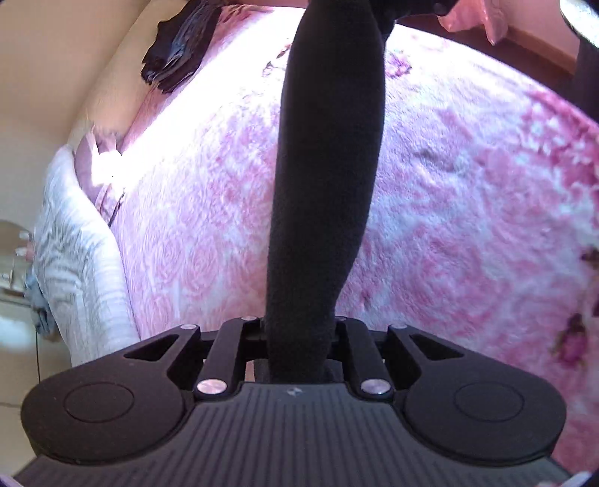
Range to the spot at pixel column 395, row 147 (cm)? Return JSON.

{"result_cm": 29.2}

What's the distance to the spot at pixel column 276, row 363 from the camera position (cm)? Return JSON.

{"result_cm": 9.2}

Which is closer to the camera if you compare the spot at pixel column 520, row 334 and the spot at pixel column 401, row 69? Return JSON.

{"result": "spot at pixel column 520, row 334"}

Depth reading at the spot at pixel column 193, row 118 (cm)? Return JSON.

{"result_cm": 64.2}

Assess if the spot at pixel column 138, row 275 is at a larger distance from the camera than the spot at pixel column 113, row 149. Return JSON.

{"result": false}

